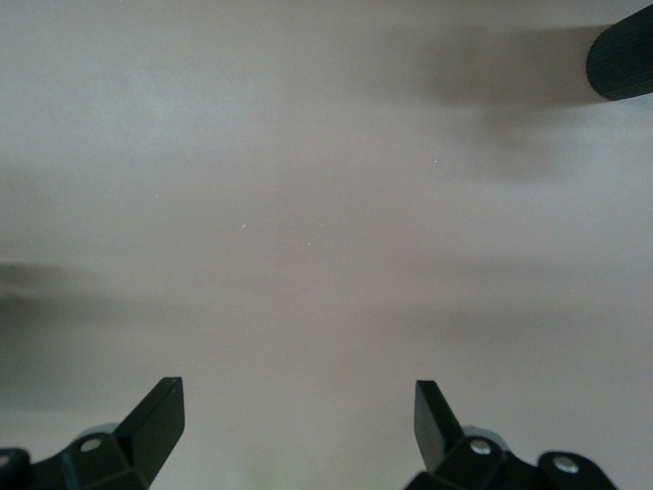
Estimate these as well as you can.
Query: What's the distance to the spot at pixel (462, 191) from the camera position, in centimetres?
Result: 56
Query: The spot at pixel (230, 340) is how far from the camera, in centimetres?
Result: 61
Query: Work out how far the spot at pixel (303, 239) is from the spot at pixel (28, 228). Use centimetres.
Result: 41
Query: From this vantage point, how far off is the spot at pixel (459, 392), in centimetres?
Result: 62
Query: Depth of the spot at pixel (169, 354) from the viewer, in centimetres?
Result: 61
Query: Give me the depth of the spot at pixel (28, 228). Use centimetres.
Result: 58
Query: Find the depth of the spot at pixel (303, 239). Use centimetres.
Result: 57
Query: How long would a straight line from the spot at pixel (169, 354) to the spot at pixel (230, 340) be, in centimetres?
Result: 10
